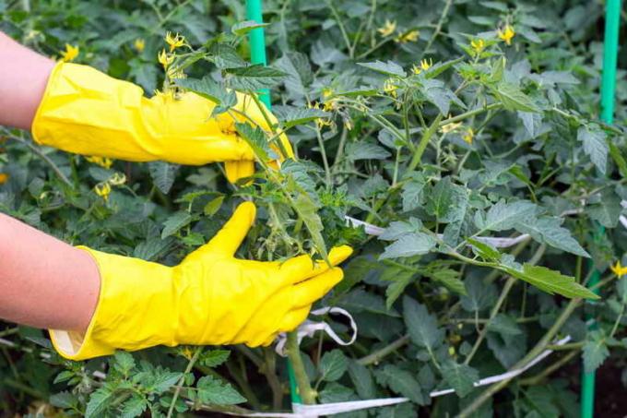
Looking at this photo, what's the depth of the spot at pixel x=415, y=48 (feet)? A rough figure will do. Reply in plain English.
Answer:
It's about 6 feet away.
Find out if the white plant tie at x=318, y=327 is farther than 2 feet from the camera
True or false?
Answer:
true
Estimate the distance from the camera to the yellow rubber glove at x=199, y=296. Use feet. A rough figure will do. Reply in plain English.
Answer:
The camera is 4 feet from the yellow rubber glove at x=199, y=296.
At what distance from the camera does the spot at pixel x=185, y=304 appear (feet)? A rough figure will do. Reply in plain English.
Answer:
Roughly 4 feet.
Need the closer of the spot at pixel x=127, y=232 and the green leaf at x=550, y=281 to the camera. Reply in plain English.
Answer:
The green leaf at x=550, y=281 is nearer.
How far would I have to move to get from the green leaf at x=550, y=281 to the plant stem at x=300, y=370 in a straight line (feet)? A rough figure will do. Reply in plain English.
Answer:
approx 1 foot
